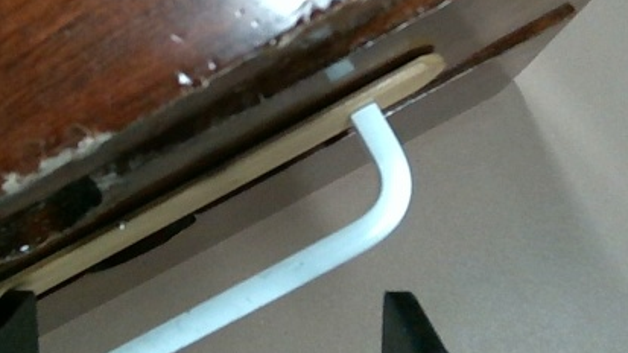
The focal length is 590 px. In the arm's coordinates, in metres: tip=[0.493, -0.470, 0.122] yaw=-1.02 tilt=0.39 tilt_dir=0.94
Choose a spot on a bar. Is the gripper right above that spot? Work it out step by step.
Bar: pixel (171, 333)
Going straight down, the gripper lands at: (209, 322)
Offset right in the image ≈ -0.004 m
Offset up in the image ≈ -0.001 m
Image right, in the arm's axes = (cos(yaw), sin(yaw)) = (cos(-1.02), sin(-1.02)) = (0.523, -0.852)
Image up, in the arm's axes = (-sin(yaw), cos(yaw)) = (0.852, 0.523)
Move = offset right * image right + offset up * image up = -0.004 * (0.523, -0.852) + (-0.001) * (0.852, 0.523) = (-0.003, 0.003) m
Target = tip + move = (0.493, -0.470) + (-0.003, 0.003) = (0.490, -0.467) m
Distance to move = sqrt((-0.003)^2 + 0.003^2) = 0.004 m
Lined up (within 0.02 m)? 0.004 < 0.02, so yes
